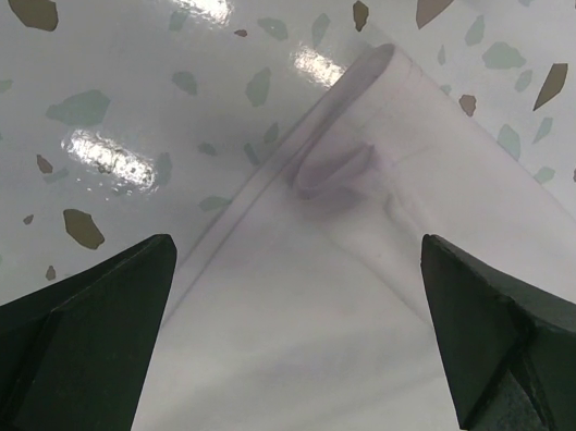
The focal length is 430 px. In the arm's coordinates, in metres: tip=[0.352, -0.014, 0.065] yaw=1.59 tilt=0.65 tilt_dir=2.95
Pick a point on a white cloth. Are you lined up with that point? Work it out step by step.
White cloth: pixel (302, 330)
Where the gripper would land if it went straight down: (282, 202)
Error right in the image ≈ 0.010 m
Error up in the image ≈ -0.069 m
Image right, in the arm's axes = (cos(yaw), sin(yaw)) = (cos(1.59), sin(1.59)) = (-0.019, 1.000)
Image up, in the arm's axes = (-sin(yaw), cos(yaw)) = (-1.000, -0.019)
Move = error right × image right + error up × image up = 0.010 × (-0.019, 1.000) + (-0.069) × (-1.000, -0.019) = (0.069, 0.011) m
New position = tip + move = (0.352, -0.014) + (0.069, 0.011) = (0.421, -0.003) m
Distance to move = √(0.069² + 0.011²) = 0.070 m
Lined up (within 0.02 m)? 0.070 ≥ 0.02, so no
